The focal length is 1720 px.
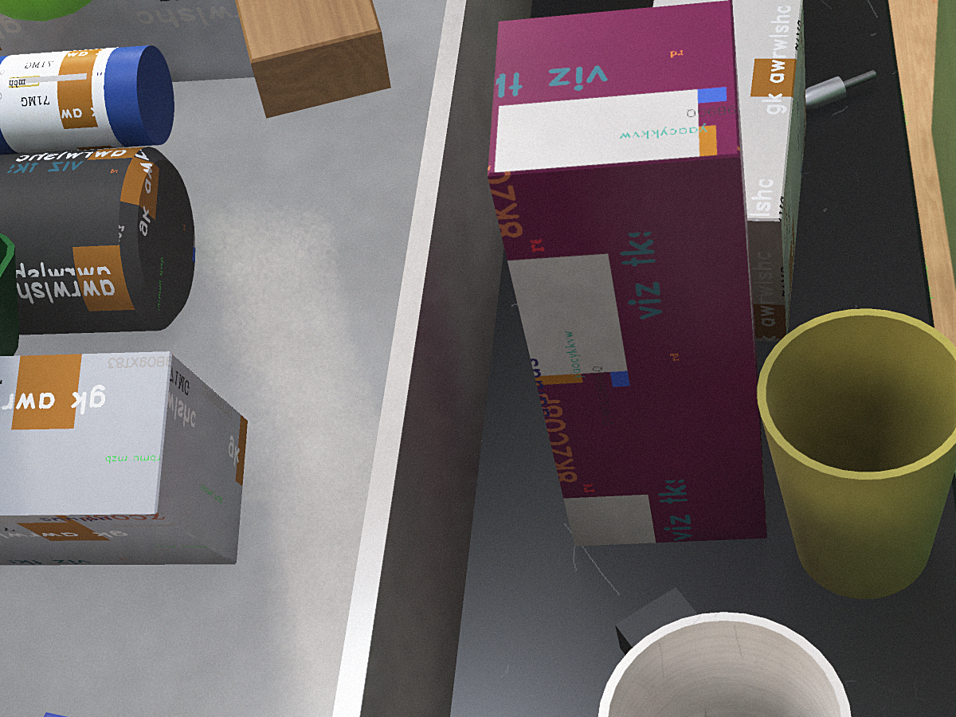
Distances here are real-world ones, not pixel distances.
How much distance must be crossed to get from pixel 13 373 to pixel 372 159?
0.248 metres

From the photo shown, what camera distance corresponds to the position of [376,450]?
58.7cm

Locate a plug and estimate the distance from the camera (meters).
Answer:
(833, 90), 0.809 meters

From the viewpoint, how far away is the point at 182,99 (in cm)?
89.3

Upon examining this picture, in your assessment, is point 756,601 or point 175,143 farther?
point 175,143

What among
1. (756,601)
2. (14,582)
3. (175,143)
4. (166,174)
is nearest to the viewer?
(756,601)

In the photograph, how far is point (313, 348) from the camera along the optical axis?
2.539ft

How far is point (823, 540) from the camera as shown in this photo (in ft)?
2.045

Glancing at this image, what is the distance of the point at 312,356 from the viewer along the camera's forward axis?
771mm

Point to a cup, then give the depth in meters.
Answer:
(862, 422), 0.654 meters

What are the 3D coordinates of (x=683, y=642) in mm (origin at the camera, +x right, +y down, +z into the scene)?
(66, 92, 557)

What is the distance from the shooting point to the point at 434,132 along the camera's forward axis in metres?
0.677

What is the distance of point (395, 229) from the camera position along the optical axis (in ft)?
2.660

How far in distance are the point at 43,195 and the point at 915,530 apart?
39.1cm

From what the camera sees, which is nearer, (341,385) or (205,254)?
(341,385)

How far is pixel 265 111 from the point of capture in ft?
2.571

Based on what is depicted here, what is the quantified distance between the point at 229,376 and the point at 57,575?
0.117 m

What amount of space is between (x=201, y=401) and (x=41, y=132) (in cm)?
16.5

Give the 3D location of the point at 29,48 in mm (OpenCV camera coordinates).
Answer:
(-230, -160, 886)
